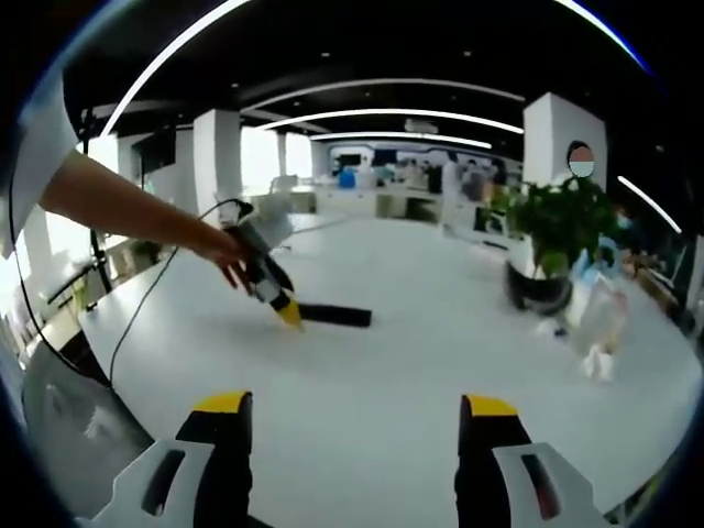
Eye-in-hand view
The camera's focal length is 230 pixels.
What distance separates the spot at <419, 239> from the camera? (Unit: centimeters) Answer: 82.7 centimeters
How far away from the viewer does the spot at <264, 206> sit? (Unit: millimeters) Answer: 295 millimeters
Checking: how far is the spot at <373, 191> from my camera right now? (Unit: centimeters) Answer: 277.6 centimeters
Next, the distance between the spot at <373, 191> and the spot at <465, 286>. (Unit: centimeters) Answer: 256.8 centimeters
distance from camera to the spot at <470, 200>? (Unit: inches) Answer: 104.8 inches
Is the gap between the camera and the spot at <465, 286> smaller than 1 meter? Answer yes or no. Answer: yes
